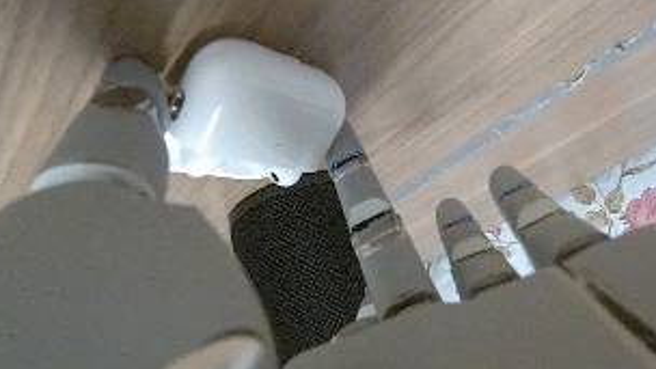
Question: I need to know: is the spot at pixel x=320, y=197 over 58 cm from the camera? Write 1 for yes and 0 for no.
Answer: 0

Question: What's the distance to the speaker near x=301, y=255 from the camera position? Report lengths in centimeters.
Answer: around 23.1 cm

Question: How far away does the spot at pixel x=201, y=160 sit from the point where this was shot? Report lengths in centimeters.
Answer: around 14.7 cm

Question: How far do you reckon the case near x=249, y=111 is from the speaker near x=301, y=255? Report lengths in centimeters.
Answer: around 10.6 cm

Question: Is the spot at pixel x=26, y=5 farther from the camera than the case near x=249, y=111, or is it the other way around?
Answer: the case near x=249, y=111

